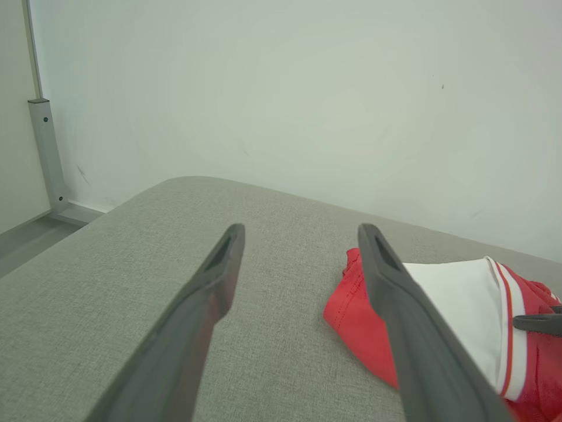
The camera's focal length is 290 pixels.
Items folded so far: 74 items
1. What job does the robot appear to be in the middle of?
Handling or folding a garment
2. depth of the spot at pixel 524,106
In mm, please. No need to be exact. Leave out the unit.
509
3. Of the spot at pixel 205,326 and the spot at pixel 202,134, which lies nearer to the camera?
spot at pixel 205,326
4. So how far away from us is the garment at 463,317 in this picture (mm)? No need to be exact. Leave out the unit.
238
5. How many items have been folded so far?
74 items
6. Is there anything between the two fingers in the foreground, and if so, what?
No, the two foreground fingers are open with nothing gripped between them.
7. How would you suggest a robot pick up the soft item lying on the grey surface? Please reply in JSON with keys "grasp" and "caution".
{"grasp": "pinch a raised fold or loose edge of the fabric", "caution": "lift slowly so it doesn't slip or bunch up"}
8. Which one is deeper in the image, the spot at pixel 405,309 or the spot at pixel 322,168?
spot at pixel 322,168
